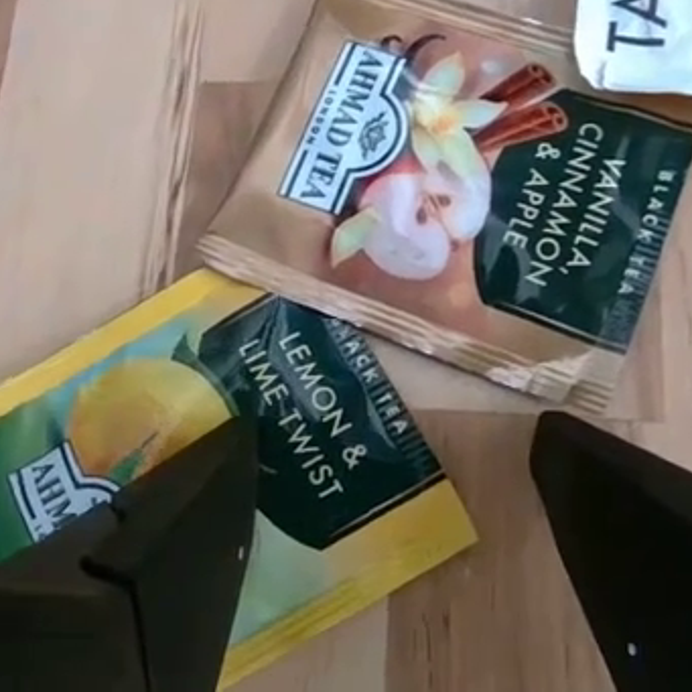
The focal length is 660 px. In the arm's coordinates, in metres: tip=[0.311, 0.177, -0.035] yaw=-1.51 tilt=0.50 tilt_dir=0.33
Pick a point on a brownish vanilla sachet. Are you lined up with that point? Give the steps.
Brownish vanilla sachet: at (469, 187)
Spot straight below the gripper: (412, 440)
Gap right in the picture ≈ 0.009 m
Gap up in the picture ≈ 0.040 m
Picture right, in the arm's axes = (cos(yaw), sin(yaw)) = (cos(-1.51), sin(-1.51)) = (0.061, -0.998)
Picture up, in the arm's axes = (-sin(yaw), cos(yaw)) = (0.998, 0.061)
Move = gap right × picture right + gap up × picture up = 0.009 × (0.061, -0.998) + 0.040 × (0.998, 0.061) = (0.040, -0.007) m
New position = tip + move = (0.311, 0.177) + (0.040, -0.007) = (0.351, 0.170) m
Length of the move = √(0.040² + (-0.007)²) = 0.041 m
Lined up (within 0.02 m)? 0.041 ≥ 0.02, so no
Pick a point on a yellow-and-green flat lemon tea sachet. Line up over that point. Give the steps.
Yellow-and-green flat lemon tea sachet: at (309, 465)
Spot straight below the gripper: (412, 440)
Gap right in the picture ≈ -0.015 m
Gap up in the picture ≈ -0.003 m
Picture right, in the arm's axes = (cos(yaw), sin(yaw)) = (cos(-1.51), sin(-1.51)) = (0.061, -0.998)
Picture up, in the arm's axes = (-sin(yaw), cos(yaw)) = (0.998, 0.061)
Move = gap right × picture right + gap up × picture up = -0.015 × (0.061, -0.998) + (-0.003) × (0.998, 0.061) = (-0.004, 0.015) m
New position = tip + move = (0.311, 0.177) + (-0.004, 0.015) = (0.307, 0.192) m
Length of the move = √((-0.004)² + 0.015²) = 0.016 m
Lined up already (within 0.02 m)? 0.016 < 0.02, so yes
